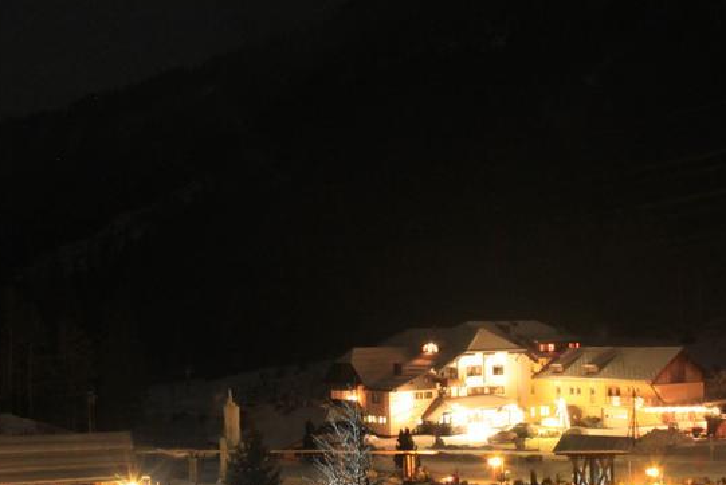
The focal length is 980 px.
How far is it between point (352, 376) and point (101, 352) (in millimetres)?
24933

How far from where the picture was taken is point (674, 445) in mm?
33704

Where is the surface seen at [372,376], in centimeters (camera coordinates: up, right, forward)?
(-647, 46, 4687)

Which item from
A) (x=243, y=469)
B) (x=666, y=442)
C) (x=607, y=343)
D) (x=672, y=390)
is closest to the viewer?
(x=243, y=469)

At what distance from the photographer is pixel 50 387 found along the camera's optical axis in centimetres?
5535

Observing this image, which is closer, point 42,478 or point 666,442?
point 42,478

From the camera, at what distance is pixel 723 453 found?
31468 millimetres

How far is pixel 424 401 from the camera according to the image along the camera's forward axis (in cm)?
4541

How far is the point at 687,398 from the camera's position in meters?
41.1

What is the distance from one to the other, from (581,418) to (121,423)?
92.4 feet

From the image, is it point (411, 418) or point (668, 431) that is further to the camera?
point (411, 418)

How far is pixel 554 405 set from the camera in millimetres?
44321

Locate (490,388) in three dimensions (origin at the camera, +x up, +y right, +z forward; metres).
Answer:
(-6.96, 6.06, 46.11)

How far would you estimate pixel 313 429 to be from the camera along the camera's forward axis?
40.8m

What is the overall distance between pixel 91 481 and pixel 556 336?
33.5 metres

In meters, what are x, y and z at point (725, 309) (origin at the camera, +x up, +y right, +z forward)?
(-5.46, 29.37, 78.53)

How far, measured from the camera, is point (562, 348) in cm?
5256

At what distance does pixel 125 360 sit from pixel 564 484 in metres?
44.7

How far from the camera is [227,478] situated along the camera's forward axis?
25.6 meters

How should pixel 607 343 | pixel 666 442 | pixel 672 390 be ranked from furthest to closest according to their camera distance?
pixel 607 343, pixel 672 390, pixel 666 442

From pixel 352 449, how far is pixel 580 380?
87.7 feet

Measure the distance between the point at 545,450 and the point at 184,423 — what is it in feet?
86.8

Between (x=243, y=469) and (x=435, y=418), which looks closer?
(x=243, y=469)
